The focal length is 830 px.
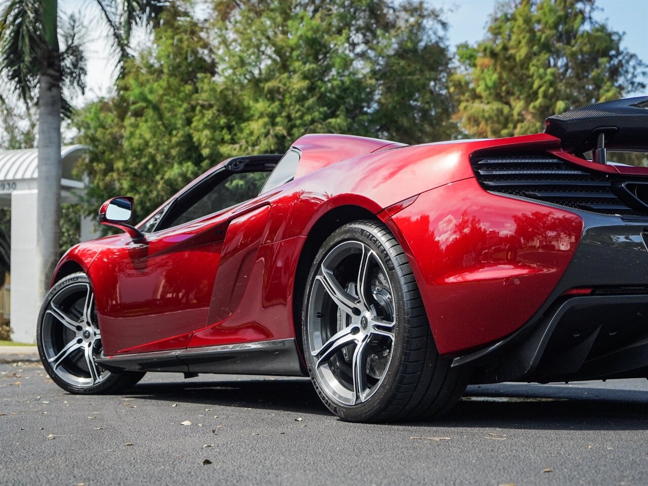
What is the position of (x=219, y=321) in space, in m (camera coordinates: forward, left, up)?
(4.12, 0.52, -0.39)

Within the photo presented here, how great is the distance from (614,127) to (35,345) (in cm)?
1568

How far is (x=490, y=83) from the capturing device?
26672 millimetres

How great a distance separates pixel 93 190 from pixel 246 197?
1991 cm

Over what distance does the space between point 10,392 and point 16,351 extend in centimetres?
812

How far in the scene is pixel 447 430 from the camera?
3176mm

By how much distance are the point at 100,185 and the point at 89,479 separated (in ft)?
72.5

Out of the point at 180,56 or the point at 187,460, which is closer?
the point at 187,460

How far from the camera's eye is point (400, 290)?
313cm

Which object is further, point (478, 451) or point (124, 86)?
point (124, 86)

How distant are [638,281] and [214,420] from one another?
1904 millimetres

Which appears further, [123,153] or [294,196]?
[123,153]

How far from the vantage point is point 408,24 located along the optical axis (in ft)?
78.2

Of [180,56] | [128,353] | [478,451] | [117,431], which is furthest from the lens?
[180,56]

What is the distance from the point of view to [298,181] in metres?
3.84

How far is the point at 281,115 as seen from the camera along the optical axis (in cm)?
2109

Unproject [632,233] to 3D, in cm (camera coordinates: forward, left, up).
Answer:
(286, -107, 3)

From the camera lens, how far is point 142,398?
501cm

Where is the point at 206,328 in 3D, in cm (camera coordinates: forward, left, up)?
(421, 60, -44)

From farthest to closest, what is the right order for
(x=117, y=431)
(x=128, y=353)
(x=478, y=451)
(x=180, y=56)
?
(x=180, y=56), (x=128, y=353), (x=117, y=431), (x=478, y=451)

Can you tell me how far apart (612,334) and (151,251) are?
2.79 metres

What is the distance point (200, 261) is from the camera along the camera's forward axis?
171 inches

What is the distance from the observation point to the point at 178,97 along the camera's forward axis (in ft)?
75.2
